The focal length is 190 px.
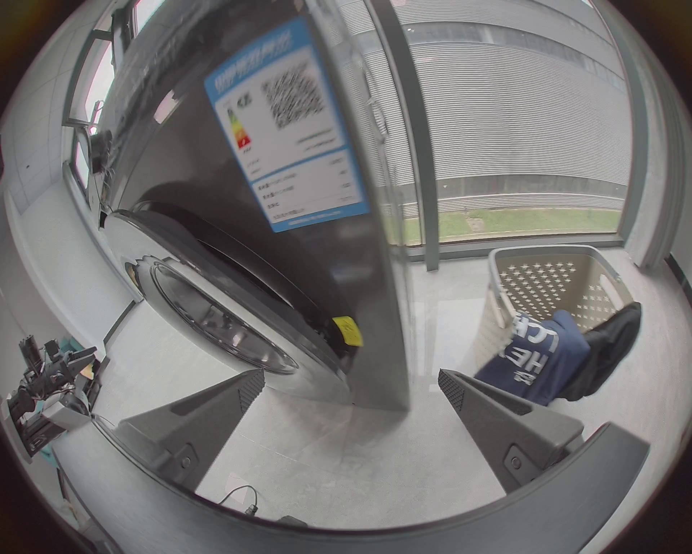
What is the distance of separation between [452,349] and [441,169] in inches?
28.82

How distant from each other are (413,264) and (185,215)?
0.994m

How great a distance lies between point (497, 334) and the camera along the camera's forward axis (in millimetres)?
356

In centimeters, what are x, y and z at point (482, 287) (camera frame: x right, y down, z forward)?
(60.0, 4.3, 72.3)

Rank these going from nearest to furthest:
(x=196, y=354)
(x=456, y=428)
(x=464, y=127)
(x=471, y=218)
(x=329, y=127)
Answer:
(x=329, y=127) → (x=456, y=428) → (x=464, y=127) → (x=471, y=218) → (x=196, y=354)

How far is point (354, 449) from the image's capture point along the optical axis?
0.436 meters

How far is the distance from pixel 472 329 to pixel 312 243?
2.379 ft

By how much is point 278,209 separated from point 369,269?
0.217ft

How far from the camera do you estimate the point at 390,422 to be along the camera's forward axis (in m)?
0.473

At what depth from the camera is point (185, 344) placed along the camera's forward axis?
1.071 metres

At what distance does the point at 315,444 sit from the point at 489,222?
118.5 centimetres

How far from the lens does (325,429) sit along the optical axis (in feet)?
1.658

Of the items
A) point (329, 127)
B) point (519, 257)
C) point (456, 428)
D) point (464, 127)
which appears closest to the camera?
point (329, 127)

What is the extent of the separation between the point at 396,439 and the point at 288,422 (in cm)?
37.2

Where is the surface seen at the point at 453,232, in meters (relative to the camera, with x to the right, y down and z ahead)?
(0.547, -0.232, 0.875)

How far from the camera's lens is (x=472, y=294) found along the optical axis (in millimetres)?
718

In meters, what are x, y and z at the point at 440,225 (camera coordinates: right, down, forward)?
(0.471, -0.261, 0.872)

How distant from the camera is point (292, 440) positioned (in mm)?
495

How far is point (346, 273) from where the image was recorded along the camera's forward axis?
12.4 cm

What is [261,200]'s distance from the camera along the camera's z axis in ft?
0.326

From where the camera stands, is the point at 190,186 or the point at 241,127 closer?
the point at 241,127

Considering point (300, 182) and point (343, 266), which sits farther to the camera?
point (343, 266)

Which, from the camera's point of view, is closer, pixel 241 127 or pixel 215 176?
pixel 241 127
